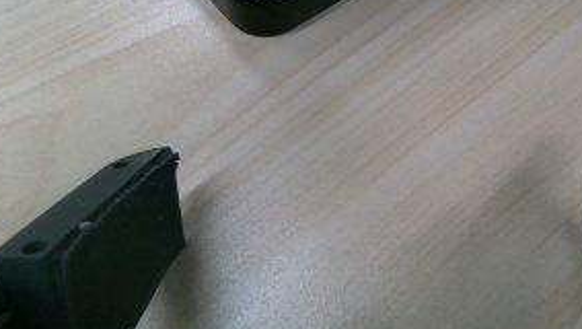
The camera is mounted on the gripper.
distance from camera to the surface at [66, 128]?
Approximately 4.6 in.
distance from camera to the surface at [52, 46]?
Approximately 5.1 in.
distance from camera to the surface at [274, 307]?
Approximately 3.7 in.
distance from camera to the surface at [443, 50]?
Approximately 4.6 in.
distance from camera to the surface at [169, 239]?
Approximately 3.3 in.
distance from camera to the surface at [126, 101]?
Approximately 4.7 in.
